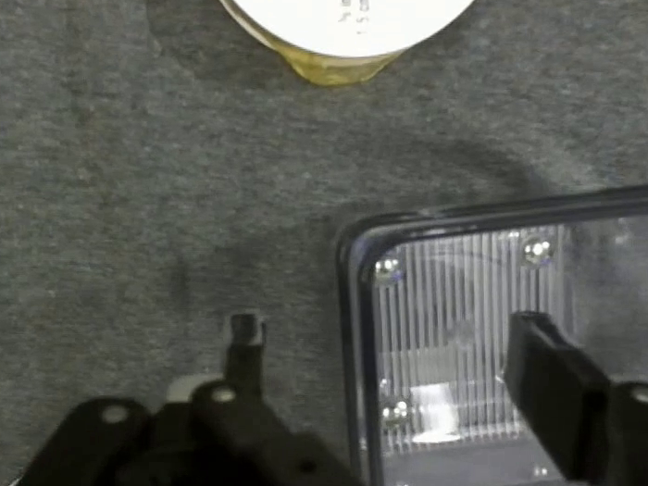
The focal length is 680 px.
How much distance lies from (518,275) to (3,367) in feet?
0.629

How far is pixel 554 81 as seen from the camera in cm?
25.2

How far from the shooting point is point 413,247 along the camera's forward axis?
251 millimetres

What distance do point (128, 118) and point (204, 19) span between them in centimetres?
4.2

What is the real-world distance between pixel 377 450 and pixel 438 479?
0.028 meters

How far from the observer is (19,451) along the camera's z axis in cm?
23.9

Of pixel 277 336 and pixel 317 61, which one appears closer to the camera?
pixel 317 61

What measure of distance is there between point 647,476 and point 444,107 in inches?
6.73

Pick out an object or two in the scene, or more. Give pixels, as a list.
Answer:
- clear container (639, 286)

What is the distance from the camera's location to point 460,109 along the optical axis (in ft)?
0.812

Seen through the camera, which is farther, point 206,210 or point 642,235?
point 642,235

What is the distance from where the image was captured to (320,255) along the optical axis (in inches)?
9.72

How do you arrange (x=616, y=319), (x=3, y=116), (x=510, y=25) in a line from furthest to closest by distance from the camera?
(x=616, y=319), (x=510, y=25), (x=3, y=116)

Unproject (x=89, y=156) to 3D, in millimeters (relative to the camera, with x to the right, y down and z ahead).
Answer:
(-80, -30, 229)

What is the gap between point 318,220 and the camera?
0.245 m

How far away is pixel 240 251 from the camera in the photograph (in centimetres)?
24.2

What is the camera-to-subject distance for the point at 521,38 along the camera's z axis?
0.248 metres

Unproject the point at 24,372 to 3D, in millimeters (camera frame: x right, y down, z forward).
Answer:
(-108, 47, 235)
